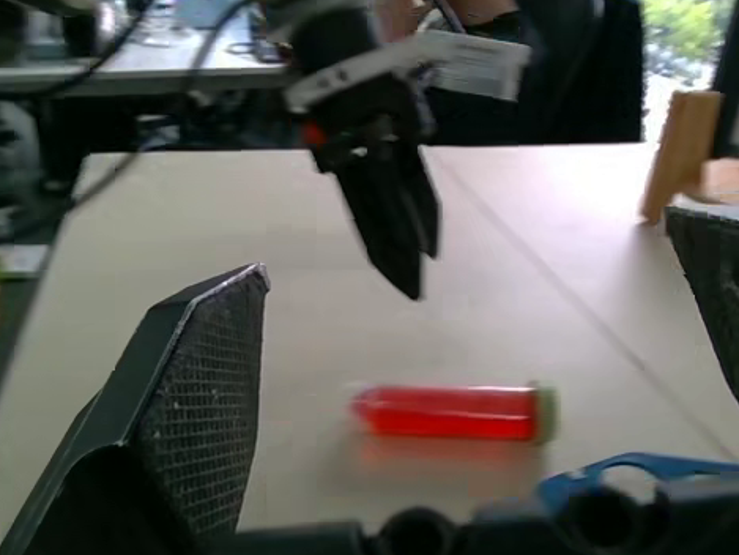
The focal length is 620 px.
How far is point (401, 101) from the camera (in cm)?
27.7
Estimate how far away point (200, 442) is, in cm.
7.2
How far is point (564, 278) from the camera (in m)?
0.52
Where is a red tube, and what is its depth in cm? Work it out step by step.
Pixel: (517, 413)
Opposite edges: (355, 413), (552, 413)
Span in pixels = 552 - 355 = 197 px
Physical span ≈ 10.3 cm
Distance = focal length * physical span / span in pixels = 620 * 10.3 / 197 = 32.4 cm
